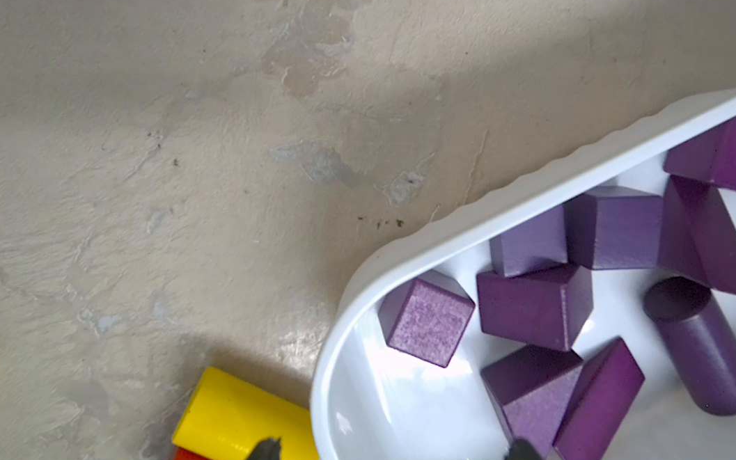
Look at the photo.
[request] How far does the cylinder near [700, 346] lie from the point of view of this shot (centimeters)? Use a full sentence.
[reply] Seen from the camera, the cylinder near [700, 346] lies at a depth of 20.7 cm.
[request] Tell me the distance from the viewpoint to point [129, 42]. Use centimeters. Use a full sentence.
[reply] The depth of point [129, 42] is 18.7 cm.
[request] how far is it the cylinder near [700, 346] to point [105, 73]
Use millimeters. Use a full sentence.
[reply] Measured point to point, the cylinder near [700, 346] and point [105, 73] are 278 mm apart.
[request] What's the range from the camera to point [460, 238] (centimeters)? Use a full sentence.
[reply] Seen from the camera, point [460, 238] lies at a depth of 14.6 cm.
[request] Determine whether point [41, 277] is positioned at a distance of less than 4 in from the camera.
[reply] No
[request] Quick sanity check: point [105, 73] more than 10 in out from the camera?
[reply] No
